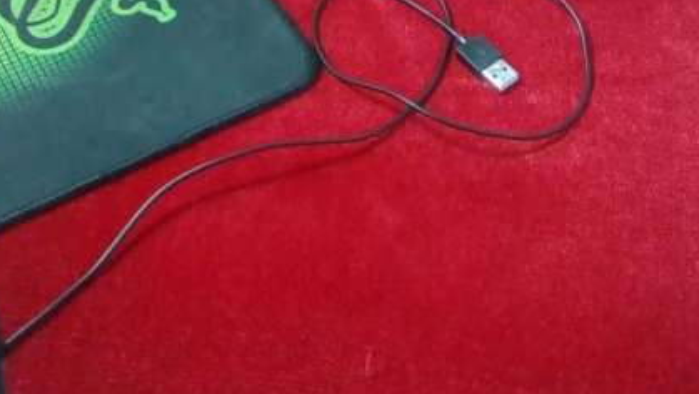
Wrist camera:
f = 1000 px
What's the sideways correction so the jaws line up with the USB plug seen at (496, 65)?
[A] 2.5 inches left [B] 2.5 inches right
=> [B]
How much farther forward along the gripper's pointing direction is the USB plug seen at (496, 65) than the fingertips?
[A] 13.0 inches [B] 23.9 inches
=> [A]
